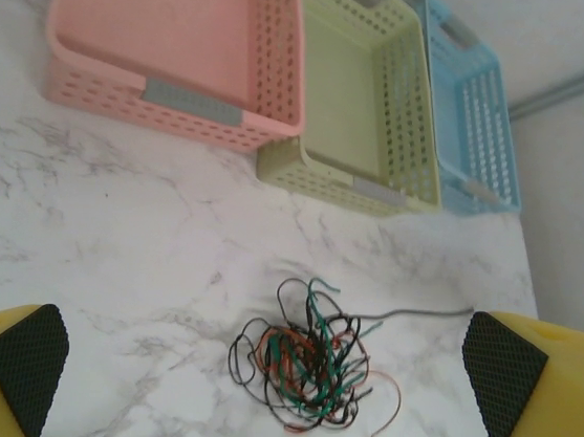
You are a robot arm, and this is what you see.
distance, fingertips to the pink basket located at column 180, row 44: 14.7 in
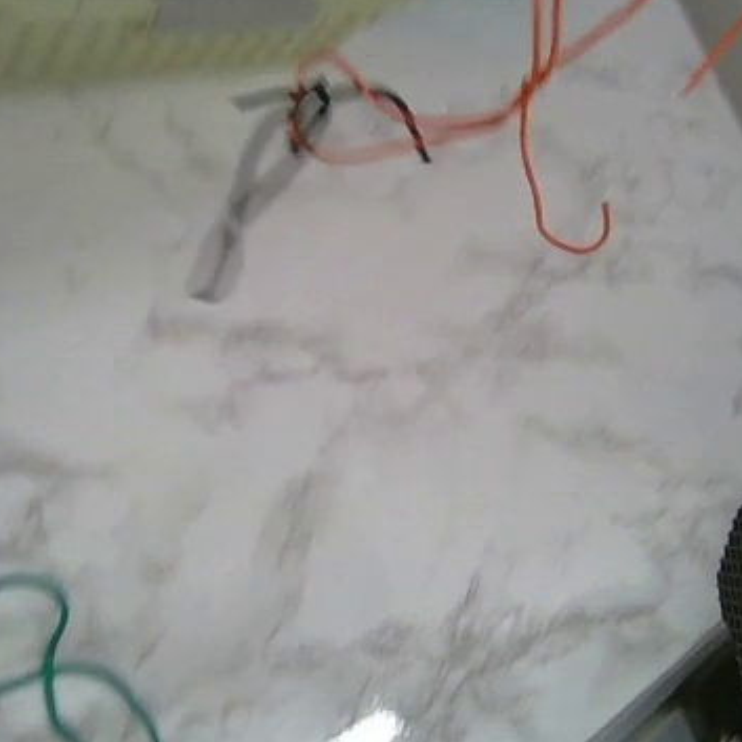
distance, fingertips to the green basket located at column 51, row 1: 10.3 in
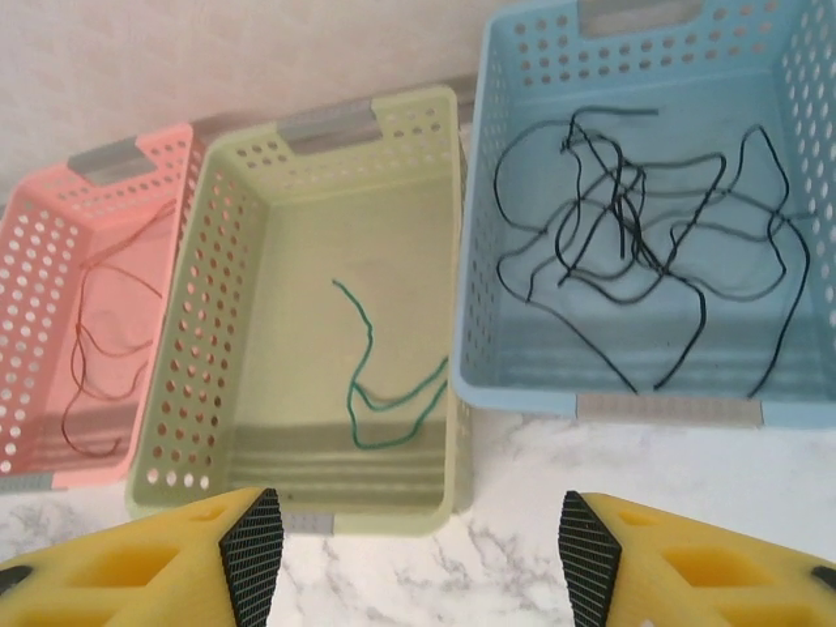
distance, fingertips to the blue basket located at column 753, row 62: 16.9 in
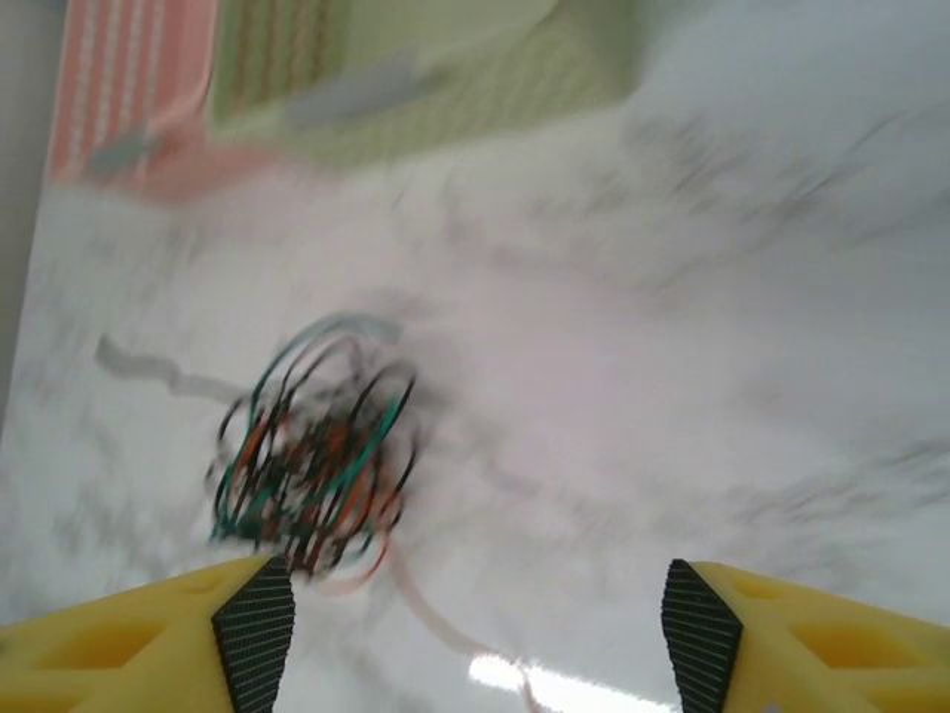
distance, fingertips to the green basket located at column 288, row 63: 13.4 in
